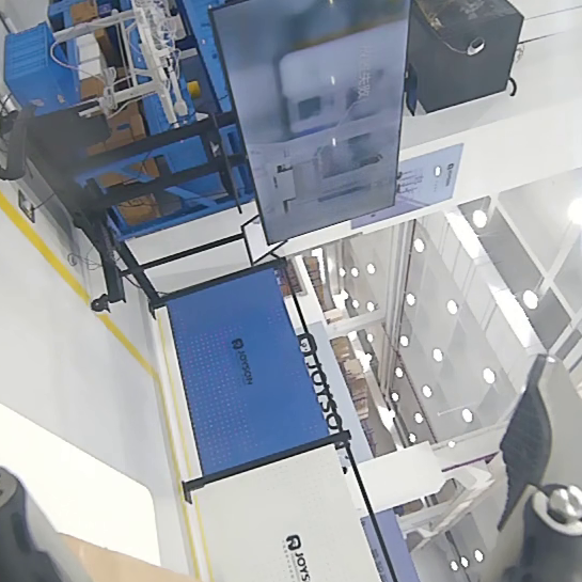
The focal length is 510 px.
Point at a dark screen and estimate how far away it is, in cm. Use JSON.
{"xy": [328, 100], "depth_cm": 234.6}
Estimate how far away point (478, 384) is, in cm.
642.3
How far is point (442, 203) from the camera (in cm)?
390.2
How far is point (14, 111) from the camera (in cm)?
227.0
